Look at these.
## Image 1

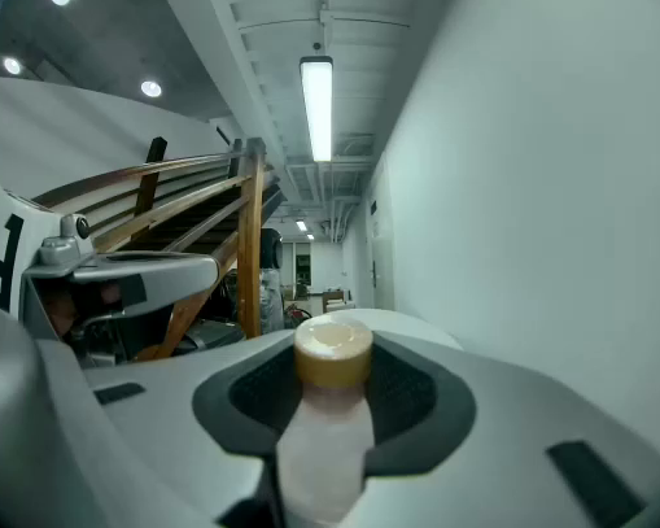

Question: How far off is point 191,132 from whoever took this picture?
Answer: 213.7 cm

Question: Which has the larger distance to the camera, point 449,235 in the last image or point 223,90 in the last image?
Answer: point 223,90 in the last image

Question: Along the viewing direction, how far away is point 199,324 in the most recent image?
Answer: 102.2 cm

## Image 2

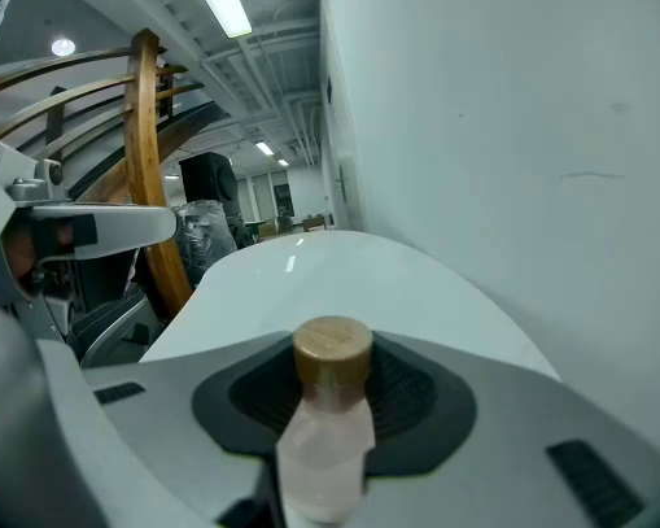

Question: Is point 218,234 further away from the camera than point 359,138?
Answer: yes

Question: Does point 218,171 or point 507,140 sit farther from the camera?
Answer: point 218,171

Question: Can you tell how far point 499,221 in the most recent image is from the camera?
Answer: 16.8 cm

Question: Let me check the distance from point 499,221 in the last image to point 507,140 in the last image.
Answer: 8.5 cm

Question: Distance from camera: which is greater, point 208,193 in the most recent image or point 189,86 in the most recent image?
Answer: point 208,193 in the most recent image

